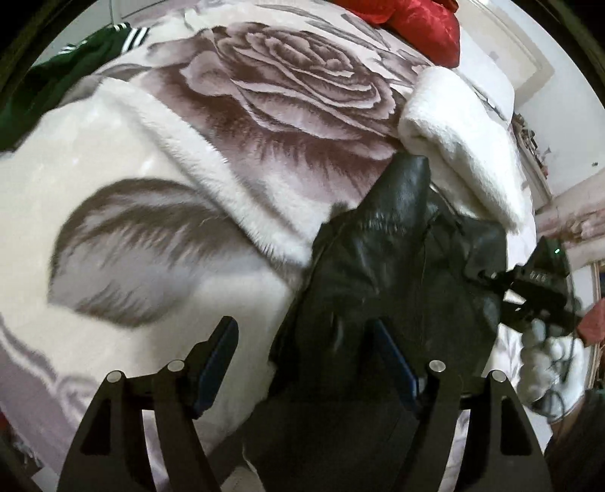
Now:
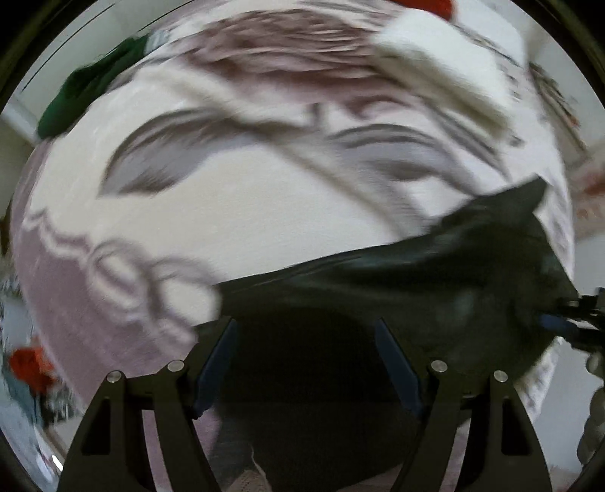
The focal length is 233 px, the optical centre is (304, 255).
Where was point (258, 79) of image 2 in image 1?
[263, 144]
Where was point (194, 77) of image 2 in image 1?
[172, 120]
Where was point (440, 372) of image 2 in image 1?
on the gripper
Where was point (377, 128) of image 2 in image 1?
hidden
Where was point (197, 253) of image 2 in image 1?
hidden
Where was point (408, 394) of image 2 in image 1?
on the gripper
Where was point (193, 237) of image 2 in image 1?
hidden
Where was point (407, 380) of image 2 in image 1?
on the gripper
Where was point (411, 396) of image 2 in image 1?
on the gripper
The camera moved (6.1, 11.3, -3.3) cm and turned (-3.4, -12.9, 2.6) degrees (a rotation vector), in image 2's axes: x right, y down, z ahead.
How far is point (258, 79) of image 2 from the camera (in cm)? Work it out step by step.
Same point in image 1: (263, 144)
Lens distortion: too large to triangulate
Estimated depth ≈ 23.9 cm
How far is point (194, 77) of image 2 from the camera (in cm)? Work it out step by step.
Same point in image 1: (172, 120)
Lens distortion: too large to triangulate
Estimated depth ≈ 23.9 cm
